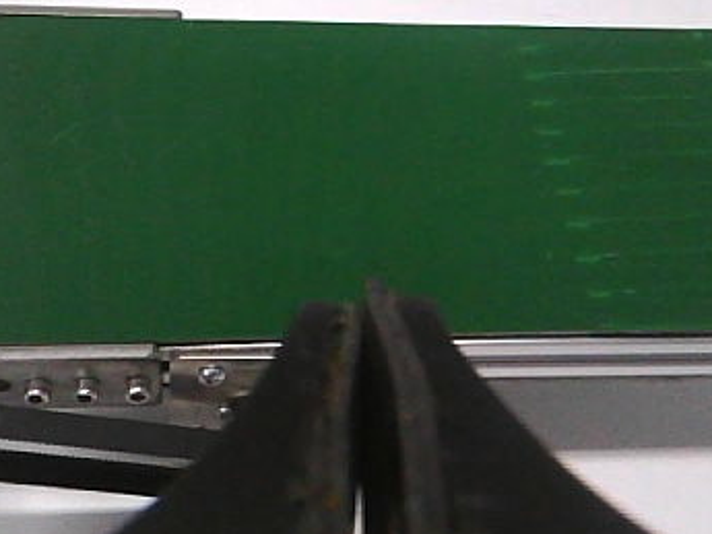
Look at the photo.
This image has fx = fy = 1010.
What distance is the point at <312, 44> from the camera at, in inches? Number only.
15.3

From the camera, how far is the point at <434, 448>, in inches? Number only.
3.3

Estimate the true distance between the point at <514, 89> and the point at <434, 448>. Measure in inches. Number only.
12.4

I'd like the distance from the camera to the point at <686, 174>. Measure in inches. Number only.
14.3

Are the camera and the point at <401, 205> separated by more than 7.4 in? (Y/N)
Y

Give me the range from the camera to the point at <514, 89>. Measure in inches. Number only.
15.1

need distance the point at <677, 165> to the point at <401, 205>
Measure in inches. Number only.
4.1

